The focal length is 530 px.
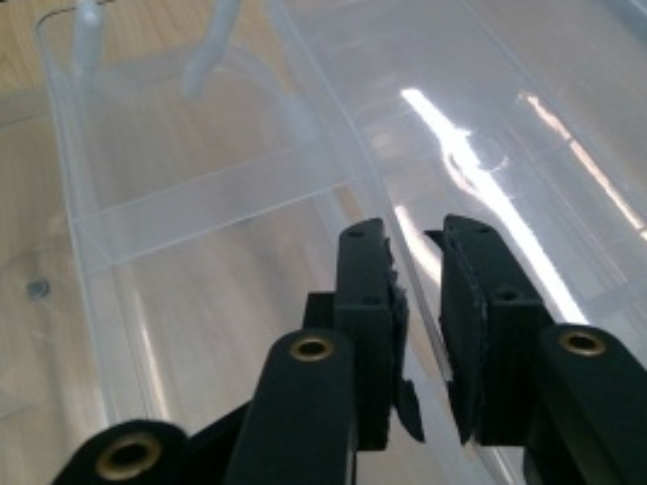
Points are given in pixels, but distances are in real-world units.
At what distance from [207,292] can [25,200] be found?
0.138 metres

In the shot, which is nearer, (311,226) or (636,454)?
(636,454)

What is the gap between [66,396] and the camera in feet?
0.927

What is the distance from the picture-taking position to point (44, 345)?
0.298 meters

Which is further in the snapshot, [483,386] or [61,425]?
[61,425]

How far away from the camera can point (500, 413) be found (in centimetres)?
7.9

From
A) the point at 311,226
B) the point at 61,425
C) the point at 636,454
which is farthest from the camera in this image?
the point at 311,226

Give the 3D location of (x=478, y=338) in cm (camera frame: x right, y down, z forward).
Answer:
(2.3, 1.4, 7.7)

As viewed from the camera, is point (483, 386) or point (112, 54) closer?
point (483, 386)

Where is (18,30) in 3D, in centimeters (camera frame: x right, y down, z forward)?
(-23.6, -16.5, 42.4)

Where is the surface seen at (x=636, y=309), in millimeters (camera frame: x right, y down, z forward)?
(179, 38, 286)

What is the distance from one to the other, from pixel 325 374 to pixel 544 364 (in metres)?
0.028

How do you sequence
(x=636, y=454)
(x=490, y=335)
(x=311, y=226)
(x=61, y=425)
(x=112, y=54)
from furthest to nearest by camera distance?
(x=112, y=54) > (x=311, y=226) > (x=61, y=425) > (x=490, y=335) > (x=636, y=454)

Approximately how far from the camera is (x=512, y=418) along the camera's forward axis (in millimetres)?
79

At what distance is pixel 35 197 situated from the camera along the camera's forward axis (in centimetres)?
34.7

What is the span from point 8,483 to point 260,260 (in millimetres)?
161

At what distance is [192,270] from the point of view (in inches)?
12.44

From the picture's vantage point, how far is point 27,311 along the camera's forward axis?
30.9 centimetres

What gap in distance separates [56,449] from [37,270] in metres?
0.105

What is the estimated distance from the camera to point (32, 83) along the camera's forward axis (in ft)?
1.283

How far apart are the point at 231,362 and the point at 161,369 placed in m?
0.037

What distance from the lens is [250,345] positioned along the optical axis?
29.2 cm

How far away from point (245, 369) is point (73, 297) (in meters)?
0.110
